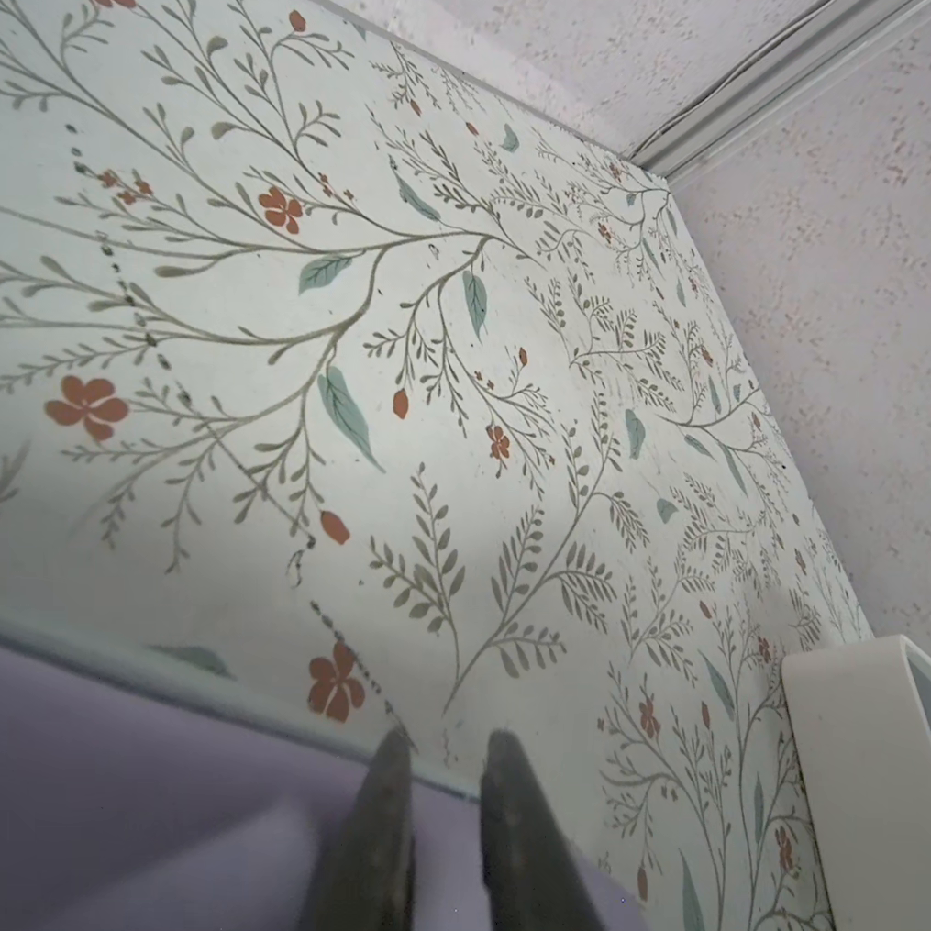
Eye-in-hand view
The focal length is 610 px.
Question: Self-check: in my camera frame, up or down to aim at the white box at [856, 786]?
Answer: The answer is down.

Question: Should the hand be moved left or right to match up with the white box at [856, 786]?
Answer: Right, judging by the image.

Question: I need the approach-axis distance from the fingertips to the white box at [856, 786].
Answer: Roughly 11.9 cm.

